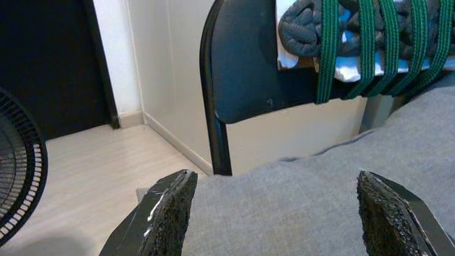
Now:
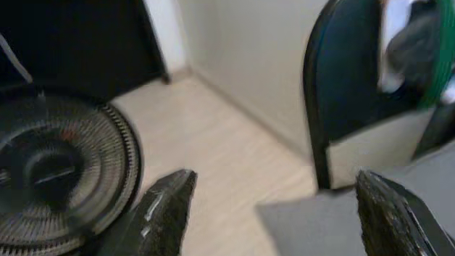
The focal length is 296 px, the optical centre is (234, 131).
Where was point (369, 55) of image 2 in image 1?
[264, 30]
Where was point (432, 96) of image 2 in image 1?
[327, 74]
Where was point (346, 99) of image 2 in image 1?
[243, 74]
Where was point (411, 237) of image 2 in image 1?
on the gripper
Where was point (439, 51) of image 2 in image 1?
[325, 22]
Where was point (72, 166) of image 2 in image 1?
out of view
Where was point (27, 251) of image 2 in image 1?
out of view
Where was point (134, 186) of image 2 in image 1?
[29, 205]
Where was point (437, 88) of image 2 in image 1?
[329, 63]
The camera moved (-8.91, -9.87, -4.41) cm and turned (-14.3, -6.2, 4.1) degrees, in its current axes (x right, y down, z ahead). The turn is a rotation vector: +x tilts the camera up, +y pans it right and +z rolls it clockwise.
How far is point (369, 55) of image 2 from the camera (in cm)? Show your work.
In image 1: (264, 30)
Lens distortion: small
With the camera's turn undone = (264, 30) rotated by (14.3, 6.2, -4.1) degrees = (292, -69)
Disparity in y = -69 − 55 = -124 px
Pixels from centre = -69 − 131 = -200 px
Depth = (focal length × move down − pixels from centre × move ahead) / disparity = (296 × (-9.87) − (-200) × (-4.41)) / (-124) = (-2921.52 − 882) / (-124) = -3803.52 / (-124) = 30.7 cm
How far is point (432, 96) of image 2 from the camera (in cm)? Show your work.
In image 1: (327, 74)
Lens distortion: small
With the camera's turn undone = (327, 74) rotated by (14.3, 6.2, -4.1) degrees = (366, -22)
Disparity in y = -22 − 96 = -118 px
Pixels from centre = -22 − 131 = -153 px
Depth = (focal length × move down − pixels from centre × move ahead) / disparity = (296 × (-9.87) − (-153) × (-4.41)) / (-118) = (-2921.52 − 674.73) / (-118) = -3596.25 / (-118) = 30.5 cm
